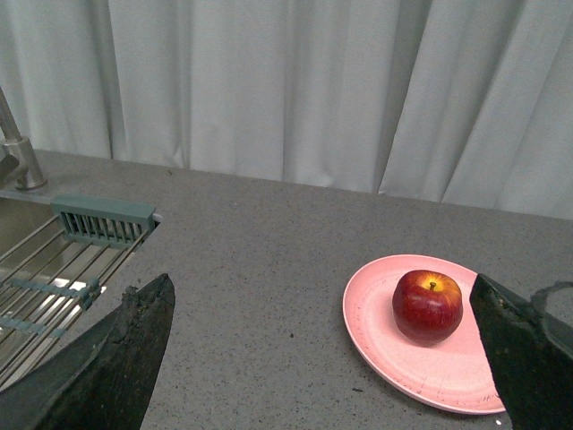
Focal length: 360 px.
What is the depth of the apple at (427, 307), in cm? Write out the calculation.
Actual size ≈ 8.3 cm
Endpoints: (427, 270), (427, 343)
Size in the image = 343 − 270 = 73 px
Depth = focal length × actual size ÷ size in the image = 360 × 8.3 ÷ 73 = 40.9 cm
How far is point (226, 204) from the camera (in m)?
0.677
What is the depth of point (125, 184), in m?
0.730
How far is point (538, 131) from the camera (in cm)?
61.2
